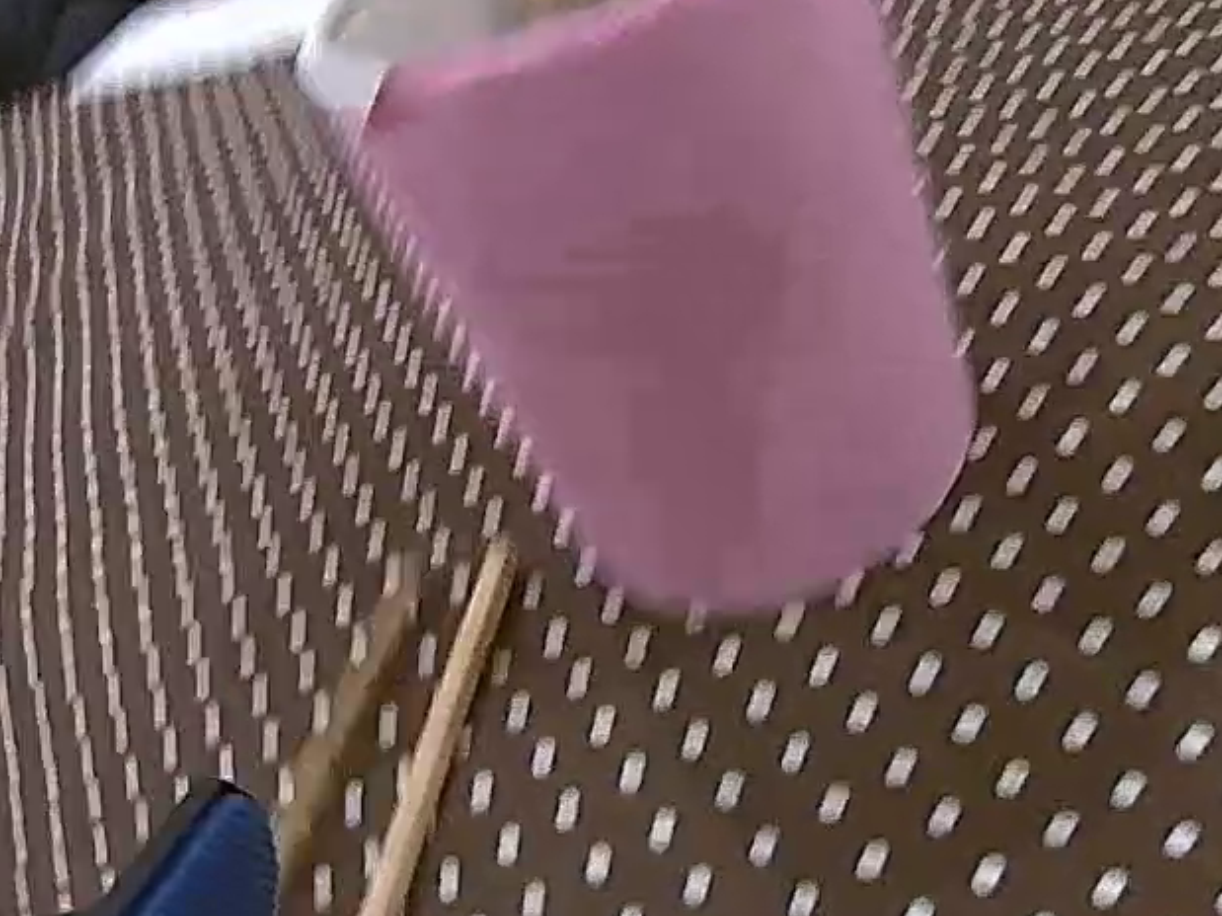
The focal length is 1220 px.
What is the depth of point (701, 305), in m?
0.167
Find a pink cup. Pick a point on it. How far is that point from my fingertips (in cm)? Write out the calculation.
Where the fingertips would meet: at (770, 776), depth ≈ 12.9 cm
Pink cup: at (660, 204), depth ≈ 15.4 cm
Forward = object depth − fingertip depth = 15.4 − 12.9 = 2.5 cm
Right of the fingertips ≈ -1.4 cm
Down from the fingertips ≈ -6.7 cm
Distance = √(forward² + right² + down²) = √(2.5² + (-1.4)² + (-6.7)²) = 7.3 cm
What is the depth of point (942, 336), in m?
0.206
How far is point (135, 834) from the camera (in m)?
0.217
